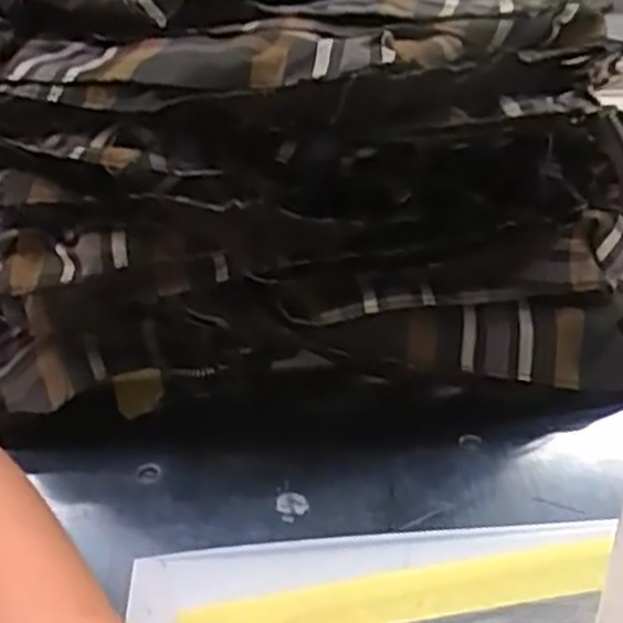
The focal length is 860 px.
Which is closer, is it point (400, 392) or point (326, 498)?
point (326, 498)

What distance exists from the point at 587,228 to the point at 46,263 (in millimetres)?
255

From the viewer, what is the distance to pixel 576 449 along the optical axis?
0.38 meters

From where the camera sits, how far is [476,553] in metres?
0.34

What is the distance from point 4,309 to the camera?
1.301ft

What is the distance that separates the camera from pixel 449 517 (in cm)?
35.6

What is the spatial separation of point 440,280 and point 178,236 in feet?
0.38

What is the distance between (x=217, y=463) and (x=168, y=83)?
0.17m

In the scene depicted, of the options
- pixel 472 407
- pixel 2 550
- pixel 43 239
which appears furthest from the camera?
pixel 472 407

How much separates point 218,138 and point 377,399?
16.0cm

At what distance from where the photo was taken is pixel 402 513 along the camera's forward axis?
36.1 cm

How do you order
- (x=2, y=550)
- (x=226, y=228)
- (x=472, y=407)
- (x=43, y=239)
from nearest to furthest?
(x=2, y=550)
(x=226, y=228)
(x=43, y=239)
(x=472, y=407)

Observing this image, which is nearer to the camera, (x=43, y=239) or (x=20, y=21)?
(x=43, y=239)

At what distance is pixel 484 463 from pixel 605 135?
169 millimetres

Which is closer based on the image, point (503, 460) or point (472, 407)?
point (503, 460)

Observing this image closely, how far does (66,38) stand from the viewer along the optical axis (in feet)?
1.40

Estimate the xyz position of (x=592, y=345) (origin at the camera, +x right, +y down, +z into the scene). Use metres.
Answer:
(0.134, 0.016, 0.406)

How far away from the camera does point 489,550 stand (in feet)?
1.11

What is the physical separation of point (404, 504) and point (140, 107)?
0.660ft

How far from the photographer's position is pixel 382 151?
0.37 m

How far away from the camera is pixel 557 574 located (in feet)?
1.07

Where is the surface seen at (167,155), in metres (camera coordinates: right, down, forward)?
(-0.059, -0.064, 0.357)

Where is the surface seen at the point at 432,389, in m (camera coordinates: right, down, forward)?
(0.062, 0.040, 0.440)
